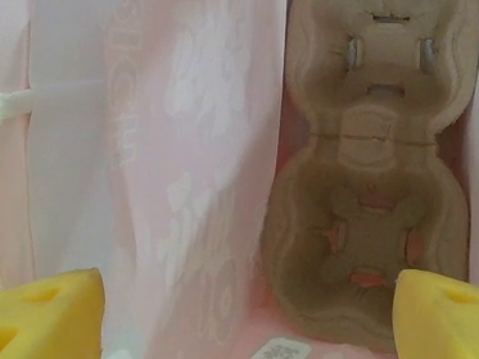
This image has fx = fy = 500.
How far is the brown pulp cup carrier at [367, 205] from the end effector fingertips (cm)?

19.5 centimeters.

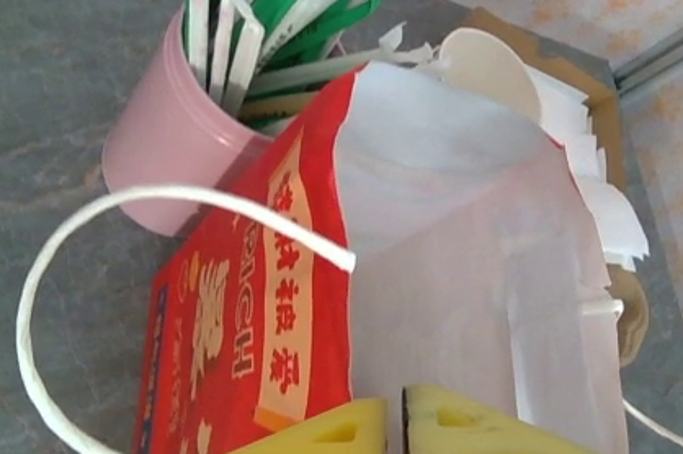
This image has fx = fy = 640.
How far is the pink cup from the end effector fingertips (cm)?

28.8 centimeters.

